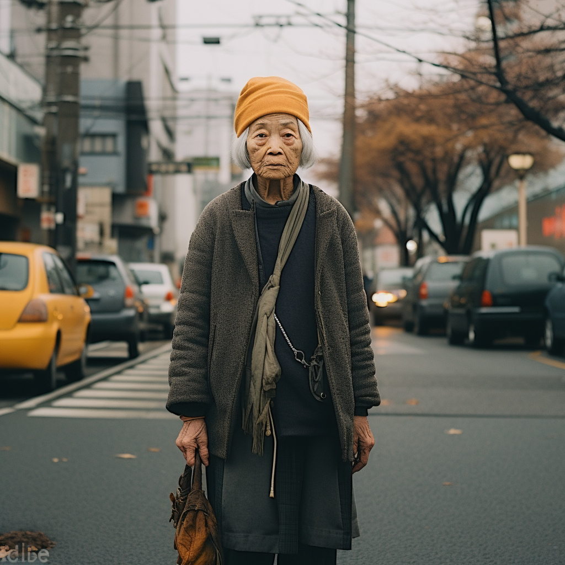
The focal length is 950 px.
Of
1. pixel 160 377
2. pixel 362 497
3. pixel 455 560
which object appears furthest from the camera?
pixel 160 377

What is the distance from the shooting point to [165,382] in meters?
10.9

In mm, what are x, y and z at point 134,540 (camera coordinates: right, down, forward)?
(-700, 1218, 4469)

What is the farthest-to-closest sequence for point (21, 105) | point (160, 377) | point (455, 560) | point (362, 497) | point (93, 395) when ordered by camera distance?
point (21, 105)
point (160, 377)
point (93, 395)
point (362, 497)
point (455, 560)

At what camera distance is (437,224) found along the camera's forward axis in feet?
199

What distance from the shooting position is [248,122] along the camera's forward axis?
2807 millimetres

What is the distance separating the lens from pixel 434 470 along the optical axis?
6.11 m

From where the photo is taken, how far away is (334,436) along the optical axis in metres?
2.72

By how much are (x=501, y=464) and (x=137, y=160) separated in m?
39.9

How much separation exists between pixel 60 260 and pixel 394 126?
21.4m

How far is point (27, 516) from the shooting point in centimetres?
486

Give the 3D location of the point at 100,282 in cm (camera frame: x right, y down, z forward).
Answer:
(-271, 0, 1407)

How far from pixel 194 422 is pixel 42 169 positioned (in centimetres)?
3095

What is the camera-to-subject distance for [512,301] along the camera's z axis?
15.2 m

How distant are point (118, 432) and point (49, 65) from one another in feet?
73.4

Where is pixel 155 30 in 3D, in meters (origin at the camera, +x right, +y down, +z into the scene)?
(-6.98, -13.88, 52.16)

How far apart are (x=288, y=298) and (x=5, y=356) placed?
6.82 meters

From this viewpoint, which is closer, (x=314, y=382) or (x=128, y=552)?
(x=314, y=382)

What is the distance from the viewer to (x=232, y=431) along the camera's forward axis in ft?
8.75

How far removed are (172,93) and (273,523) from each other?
66602 millimetres

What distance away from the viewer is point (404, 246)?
47281mm

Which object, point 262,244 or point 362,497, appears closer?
point 262,244

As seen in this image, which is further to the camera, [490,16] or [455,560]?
[490,16]
